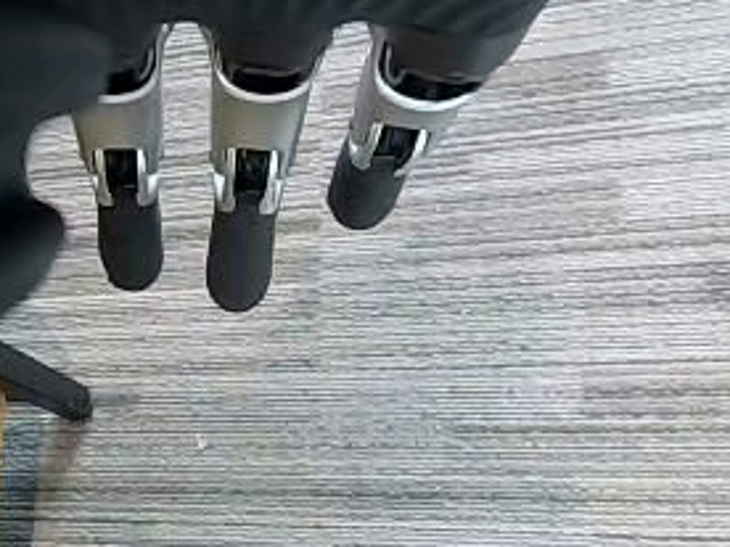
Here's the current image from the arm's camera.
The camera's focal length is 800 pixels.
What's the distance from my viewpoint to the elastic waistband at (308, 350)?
There isn't an elastic waistband in this view.
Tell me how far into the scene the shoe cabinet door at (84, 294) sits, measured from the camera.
I don't see any shoe cabinet door in this image.
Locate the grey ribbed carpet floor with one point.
(678, 173)
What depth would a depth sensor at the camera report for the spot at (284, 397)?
Close to 57.9 cm.
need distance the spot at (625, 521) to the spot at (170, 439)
Estimated: 30.4 cm.
